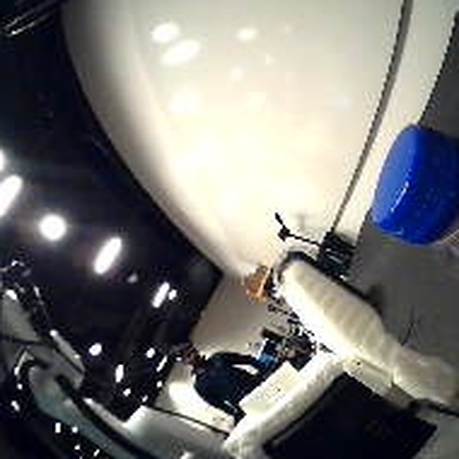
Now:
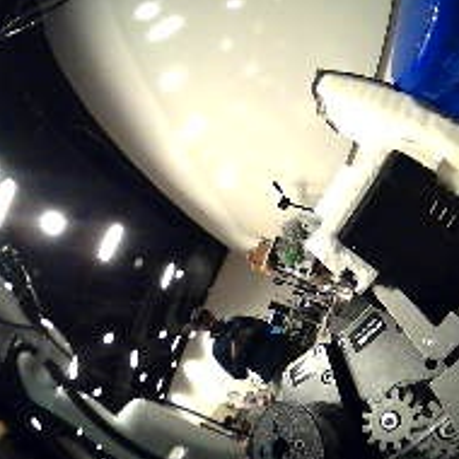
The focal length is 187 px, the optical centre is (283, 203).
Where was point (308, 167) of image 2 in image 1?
[308, 201]
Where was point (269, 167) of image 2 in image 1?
[271, 198]
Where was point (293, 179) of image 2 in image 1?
[294, 211]
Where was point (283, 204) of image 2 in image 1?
[283, 234]
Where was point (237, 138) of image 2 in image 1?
[243, 170]
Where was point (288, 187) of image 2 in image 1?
[289, 218]
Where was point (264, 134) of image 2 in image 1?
[269, 168]
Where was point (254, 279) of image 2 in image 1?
[248, 305]
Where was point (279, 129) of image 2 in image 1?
[283, 165]
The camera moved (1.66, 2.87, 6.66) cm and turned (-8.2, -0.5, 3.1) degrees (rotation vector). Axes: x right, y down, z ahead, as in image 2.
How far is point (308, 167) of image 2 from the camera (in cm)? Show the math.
Same point in image 1: (308, 201)
Lens distortion: small
Corrected for the turn = (308, 201) rotated by (8.2, 0.5, -3.1) degrees = (309, 173)
Shift in y = 173 - 167 = 6 px, too small to triangulate
Estimated depth ~ 114.4 cm
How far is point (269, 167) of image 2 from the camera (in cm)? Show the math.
Same point in image 1: (271, 198)
Lens distortion: small
Corrected for the turn = (271, 198) rotated by (8.2, 0.5, -3.1) degrees = (271, 172)
Shift in y = 172 - 167 = 5 px, too small to triangulate
Estimated depth ~ 130.9 cm
